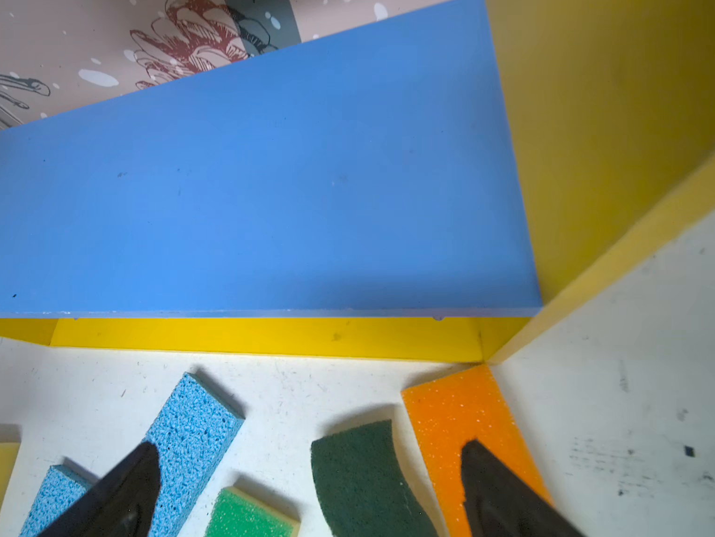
Input: In this photo, which edge of the light blue sponge at <193, 438> faces toward the orange sponge at <456, 414>: left or right?
(a) left (b) right
Output: b
Input: Which word wrongly describes where the orange sponge at <456, 414> is relative to the light blue sponge at <193, 438>, right or left?
(a) right (b) left
Output: b
